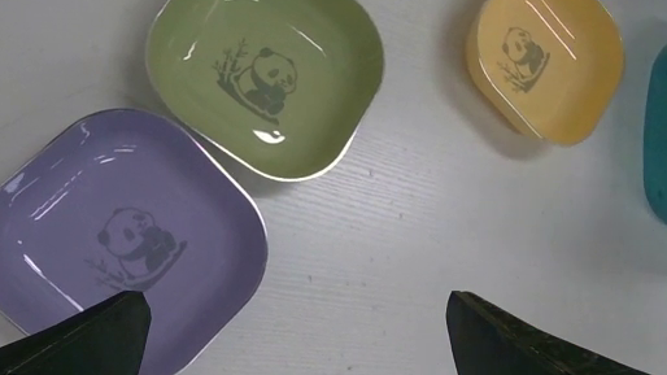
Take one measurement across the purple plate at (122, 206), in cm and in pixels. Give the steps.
Real size ≈ 14.8 cm
Edges: (31, 160), (210, 339)
Apparent size = √((210 - 31)² + (339 - 160)²) = 253 px
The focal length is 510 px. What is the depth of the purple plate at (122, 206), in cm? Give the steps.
Depth = focal length × real size / apparent size = 510 × 14.8 / 253 = 29.8 cm
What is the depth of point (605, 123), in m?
0.476
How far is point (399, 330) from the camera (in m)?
0.387
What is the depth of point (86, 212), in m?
0.305
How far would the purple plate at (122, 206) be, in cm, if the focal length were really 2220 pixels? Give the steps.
Depth = focal length × real size / apparent size = 2220 × 14.8 / 253 = 129.9 cm
